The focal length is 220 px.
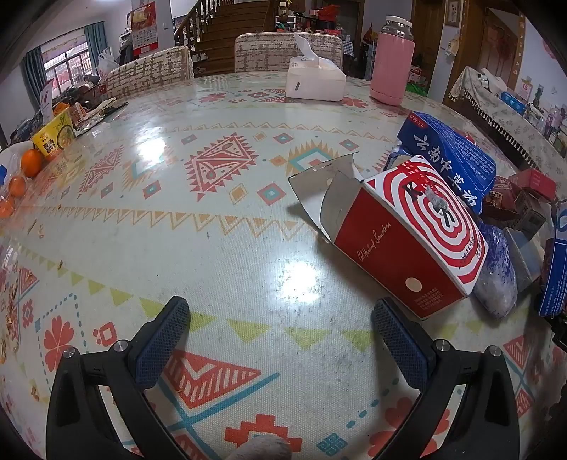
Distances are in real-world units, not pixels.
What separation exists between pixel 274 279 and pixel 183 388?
3.29 inches

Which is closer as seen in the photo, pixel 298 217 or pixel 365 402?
pixel 365 402

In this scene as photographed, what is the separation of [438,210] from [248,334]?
0.120 m

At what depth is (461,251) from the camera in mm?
82

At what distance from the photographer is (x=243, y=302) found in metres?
0.117

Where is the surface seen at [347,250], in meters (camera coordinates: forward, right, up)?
(0.127, 0.039, -0.009)

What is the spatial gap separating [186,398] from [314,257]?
0.113 metres

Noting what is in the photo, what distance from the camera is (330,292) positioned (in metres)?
0.120

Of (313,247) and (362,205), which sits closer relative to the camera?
(362,205)

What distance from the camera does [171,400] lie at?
3.14 inches

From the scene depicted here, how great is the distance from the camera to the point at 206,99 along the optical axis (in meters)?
0.322

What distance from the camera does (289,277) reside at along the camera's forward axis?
126 mm

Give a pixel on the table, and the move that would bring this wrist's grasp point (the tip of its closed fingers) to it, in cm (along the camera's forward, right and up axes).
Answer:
(199, 247), offset (0.7, -5.5, 2.7)

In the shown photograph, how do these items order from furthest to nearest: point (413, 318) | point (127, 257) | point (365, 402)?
point (127, 257) → point (413, 318) → point (365, 402)

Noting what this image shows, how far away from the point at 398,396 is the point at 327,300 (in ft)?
0.238

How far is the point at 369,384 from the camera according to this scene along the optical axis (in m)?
0.088

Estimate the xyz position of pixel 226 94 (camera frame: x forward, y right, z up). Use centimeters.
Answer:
(33.1, -10.2, 26.0)

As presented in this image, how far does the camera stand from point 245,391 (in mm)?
87
